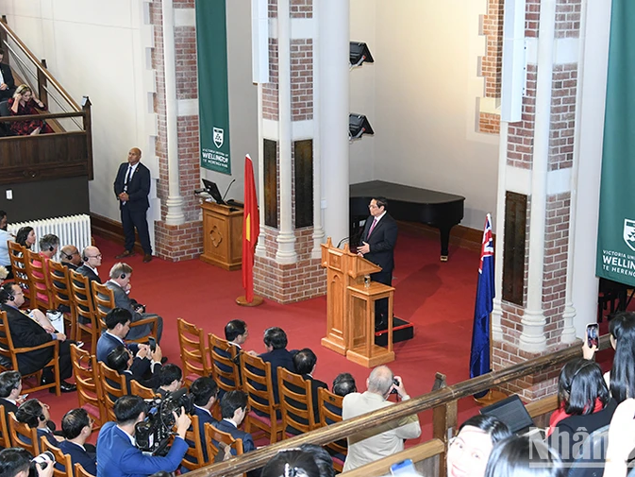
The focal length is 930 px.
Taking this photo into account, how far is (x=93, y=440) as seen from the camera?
8.27 m

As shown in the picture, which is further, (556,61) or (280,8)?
(280,8)

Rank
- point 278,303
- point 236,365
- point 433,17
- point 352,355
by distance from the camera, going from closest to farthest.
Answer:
point 236,365 < point 352,355 < point 278,303 < point 433,17

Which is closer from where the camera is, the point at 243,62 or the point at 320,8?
the point at 320,8

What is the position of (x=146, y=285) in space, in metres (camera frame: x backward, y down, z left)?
(-12.49, 0.64, 2.31)

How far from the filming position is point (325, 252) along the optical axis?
10.0 m

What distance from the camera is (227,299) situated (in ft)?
38.8

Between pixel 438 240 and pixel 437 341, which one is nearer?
pixel 437 341

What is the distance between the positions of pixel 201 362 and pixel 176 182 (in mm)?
5258

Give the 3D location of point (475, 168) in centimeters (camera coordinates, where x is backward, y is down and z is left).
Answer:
(-1397, -105, -238)

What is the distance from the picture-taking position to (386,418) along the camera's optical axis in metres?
4.89

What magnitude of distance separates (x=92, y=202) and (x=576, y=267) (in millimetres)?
8983

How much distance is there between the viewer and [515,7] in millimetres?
8051

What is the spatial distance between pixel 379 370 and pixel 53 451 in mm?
2244

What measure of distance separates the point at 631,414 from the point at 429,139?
11.5m

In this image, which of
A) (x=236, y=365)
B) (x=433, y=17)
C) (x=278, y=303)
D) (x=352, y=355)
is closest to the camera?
(x=236, y=365)

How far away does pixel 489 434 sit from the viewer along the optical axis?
3.55 m

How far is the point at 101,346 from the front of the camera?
8214 millimetres

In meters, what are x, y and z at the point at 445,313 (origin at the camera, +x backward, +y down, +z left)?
(-11.26, 0.91, -1.56)

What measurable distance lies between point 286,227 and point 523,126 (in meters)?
4.00

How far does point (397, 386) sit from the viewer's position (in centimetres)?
687

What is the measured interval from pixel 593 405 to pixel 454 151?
9.99 meters

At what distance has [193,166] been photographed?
13.6m
